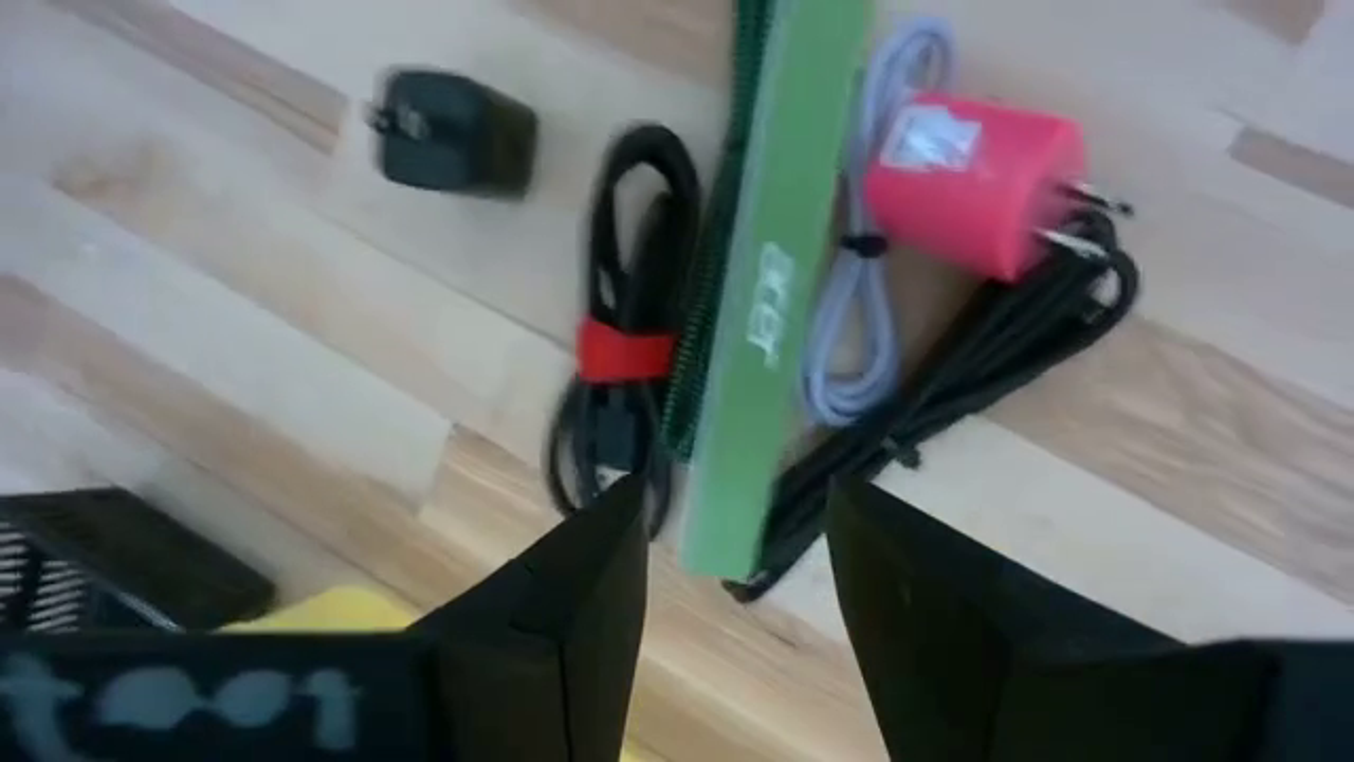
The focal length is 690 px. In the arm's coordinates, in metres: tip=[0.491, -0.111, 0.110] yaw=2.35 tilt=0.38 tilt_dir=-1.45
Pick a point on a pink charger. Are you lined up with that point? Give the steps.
Pink charger: at (963, 157)
Going straight down, the gripper lands at: (776, 467)
Gap right in the image ≈ 0.035 m
Gap up in the image ≈ 0.065 m
Image right, in the arm's axes = (cos(yaw), sin(yaw)) = (cos(2.35), sin(2.35)) = (-0.703, 0.711)
Image up, in the arm's axes = (-sin(yaw), cos(yaw)) = (-0.711, -0.703)
Move = gap right × image right + gap up × image up = 0.035 × (-0.703, 0.711) + 0.065 × (-0.711, -0.703) = (-0.071, -0.021) m
New position = tip + move = (0.491, -0.111) + (-0.071, -0.021) = (0.420, -0.132) m
Distance to move = √((-0.071)² + (-0.021)²) = 0.074 m
Lined up (within 0.02 m)? 0.074 ≥ 0.02, so no
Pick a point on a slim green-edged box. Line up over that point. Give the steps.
Slim green-edged box: at (754, 276)
Going straight down, the gripper lands at: (776, 467)
Gap right in the image ≈ -0.004 m
Gap up in the image ≈ 0.037 m
Image right, in the arm's axes = (cos(yaw), sin(yaw)) = (cos(2.35), sin(2.35)) = (-0.703, 0.711)
Image up, in the arm's axes = (-sin(yaw), cos(yaw)) = (-0.711, -0.703)
Move = gap right × image right + gap up × image up = -0.004 × (-0.703, 0.711) + 0.037 × (-0.711, -0.703) = (-0.023, -0.029) m
New position = tip + move = (0.491, -0.111) + (-0.023, -0.029) = (0.468, -0.140) m
Distance to move = √((-0.023)² + (-0.029)²) = 0.037 m
Lined up to begin with (within 0.02 m)? 0.037 ≥ 0.02, so no
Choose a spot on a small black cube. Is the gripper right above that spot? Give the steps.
Small black cube: at (451, 128)
Going straight down, the gripper lands at: (776, 467)
Gap right in the image ≈ -0.097 m
Gap up in the image ≈ 0.081 m
Image right, in the arm's axes = (cos(yaw), sin(yaw)) = (cos(2.35), sin(2.35)) = (-0.703, 0.711)
Image up, in the arm's axes = (-sin(yaw), cos(yaw)) = (-0.711, -0.703)
Move = gap right × image right + gap up × image up = -0.097 × (-0.703, 0.711) + 0.081 × (-0.711, -0.703) = (0.011, -0.126) m
New position = tip + move = (0.491, -0.111) + (0.011, -0.126) = (0.502, -0.237) m
Distance to move = √(0.011² + (-0.126)²) = 0.126 m
Lined up (within 0.02 m)? 0.126 ≥ 0.02, so no
